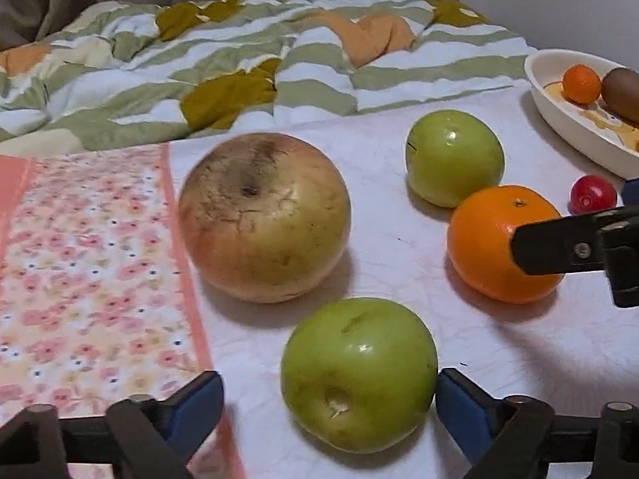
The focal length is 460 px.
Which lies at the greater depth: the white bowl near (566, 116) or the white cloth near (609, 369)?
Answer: The white bowl.
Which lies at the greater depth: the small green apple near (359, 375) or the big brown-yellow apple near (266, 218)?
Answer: The big brown-yellow apple.
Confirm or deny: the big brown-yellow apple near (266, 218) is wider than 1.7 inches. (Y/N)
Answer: Y.
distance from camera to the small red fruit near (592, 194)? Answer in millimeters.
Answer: 236 millimeters.
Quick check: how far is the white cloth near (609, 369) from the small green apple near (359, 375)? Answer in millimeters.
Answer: 131 millimeters.
